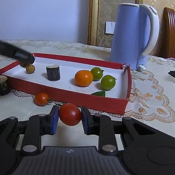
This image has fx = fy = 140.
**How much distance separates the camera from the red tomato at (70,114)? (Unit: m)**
0.126 m

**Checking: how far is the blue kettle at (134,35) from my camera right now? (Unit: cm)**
39.4 cm

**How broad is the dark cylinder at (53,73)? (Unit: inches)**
1.3 in

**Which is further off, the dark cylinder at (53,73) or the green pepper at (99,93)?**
The dark cylinder

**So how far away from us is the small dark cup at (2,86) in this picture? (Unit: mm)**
270 mm

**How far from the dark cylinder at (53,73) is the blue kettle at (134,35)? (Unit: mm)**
290 mm

